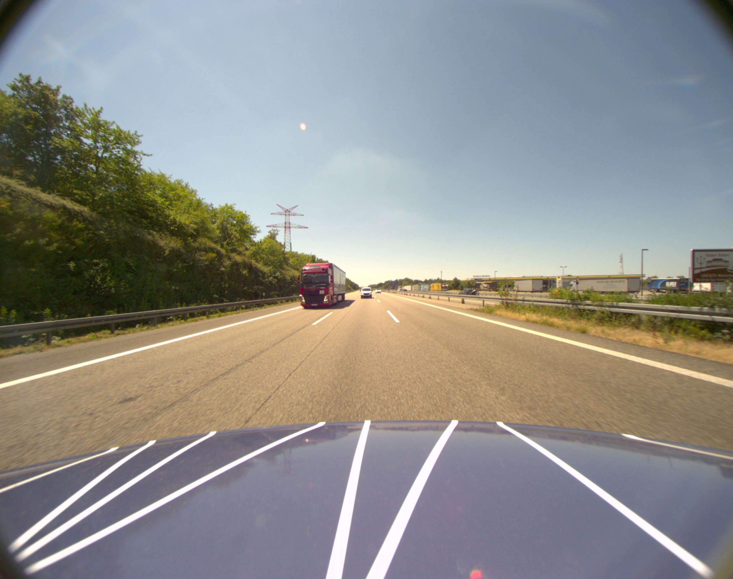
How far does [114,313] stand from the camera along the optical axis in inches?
503

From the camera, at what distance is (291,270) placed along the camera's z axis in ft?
158

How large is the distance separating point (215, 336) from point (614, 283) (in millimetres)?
79079

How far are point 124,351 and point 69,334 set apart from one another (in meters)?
5.03

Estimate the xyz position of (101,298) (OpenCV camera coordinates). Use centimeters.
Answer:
(-1274, 29, 1229)

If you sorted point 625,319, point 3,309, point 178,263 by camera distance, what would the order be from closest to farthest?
point 625,319 < point 3,309 < point 178,263

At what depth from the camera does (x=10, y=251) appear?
929 centimetres

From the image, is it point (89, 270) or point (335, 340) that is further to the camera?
point (89, 270)

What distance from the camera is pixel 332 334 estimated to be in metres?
9.56

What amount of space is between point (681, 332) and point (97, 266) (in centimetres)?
2222

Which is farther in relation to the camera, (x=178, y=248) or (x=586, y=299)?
(x=178, y=248)

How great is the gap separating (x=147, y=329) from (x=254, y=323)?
4.56m

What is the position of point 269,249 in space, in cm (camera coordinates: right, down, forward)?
(-1455, -631, 3810)

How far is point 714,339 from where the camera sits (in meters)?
6.08

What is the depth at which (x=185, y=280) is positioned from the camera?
1804 cm

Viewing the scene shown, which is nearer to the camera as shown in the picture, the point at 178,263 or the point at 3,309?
the point at 3,309

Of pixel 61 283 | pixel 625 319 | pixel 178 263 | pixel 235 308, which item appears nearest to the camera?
pixel 625 319

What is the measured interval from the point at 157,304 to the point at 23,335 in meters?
8.18

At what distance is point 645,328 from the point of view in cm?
761

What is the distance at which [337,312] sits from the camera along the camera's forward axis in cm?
1793

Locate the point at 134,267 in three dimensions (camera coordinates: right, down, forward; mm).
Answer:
(-12695, -1343, 13990)

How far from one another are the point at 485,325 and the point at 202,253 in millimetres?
21031

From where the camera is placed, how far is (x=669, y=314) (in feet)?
22.5
